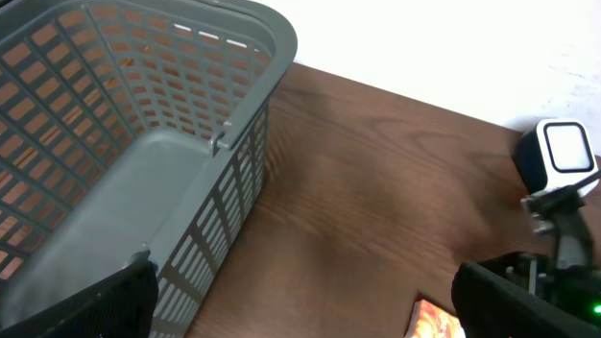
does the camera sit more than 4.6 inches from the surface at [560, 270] Yes
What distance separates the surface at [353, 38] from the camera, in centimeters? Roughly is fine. Roughly 60 centimeters.
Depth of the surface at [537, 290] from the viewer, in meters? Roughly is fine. The surface at [537, 290] sits about 0.28 meters away.
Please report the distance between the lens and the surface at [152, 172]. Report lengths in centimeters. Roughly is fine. It's 52 centimeters away.
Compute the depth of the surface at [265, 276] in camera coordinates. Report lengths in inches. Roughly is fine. It's about 18 inches away.
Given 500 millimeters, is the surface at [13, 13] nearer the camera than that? Yes
